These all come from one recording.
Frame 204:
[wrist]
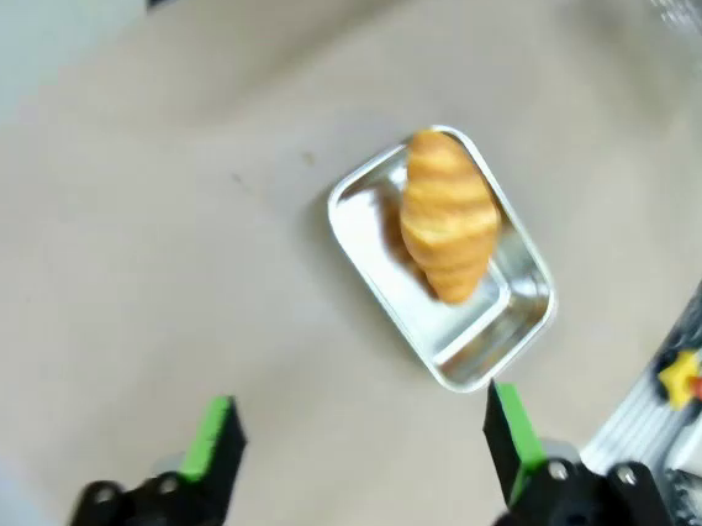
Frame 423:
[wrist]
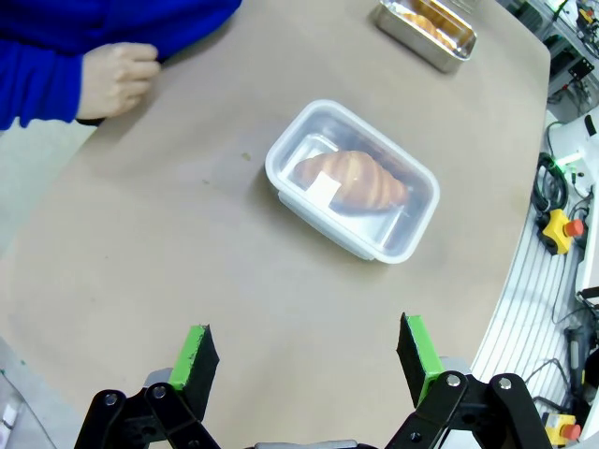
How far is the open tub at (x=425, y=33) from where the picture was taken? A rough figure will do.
Close to 47cm.
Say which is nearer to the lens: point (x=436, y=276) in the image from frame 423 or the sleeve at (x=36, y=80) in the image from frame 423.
The sleeve at (x=36, y=80) in the image from frame 423, I think.
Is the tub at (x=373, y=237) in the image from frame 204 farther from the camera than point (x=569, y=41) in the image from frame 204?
No
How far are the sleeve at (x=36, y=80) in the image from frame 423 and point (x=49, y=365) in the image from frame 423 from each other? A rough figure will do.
32cm
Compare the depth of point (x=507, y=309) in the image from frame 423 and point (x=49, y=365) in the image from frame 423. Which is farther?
Point (x=507, y=309) in the image from frame 423 is further away.
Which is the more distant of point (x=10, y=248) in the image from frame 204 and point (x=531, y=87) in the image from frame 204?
Point (x=531, y=87) in the image from frame 204 is deeper.
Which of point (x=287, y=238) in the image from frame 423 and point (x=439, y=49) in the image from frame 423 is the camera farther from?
I think point (x=439, y=49) in the image from frame 423.
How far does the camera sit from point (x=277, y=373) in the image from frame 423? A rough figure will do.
Point (x=277, y=373) in the image from frame 423 sits about 36cm away.
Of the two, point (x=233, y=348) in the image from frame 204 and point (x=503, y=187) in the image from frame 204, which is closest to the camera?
Closer: point (x=233, y=348) in the image from frame 204
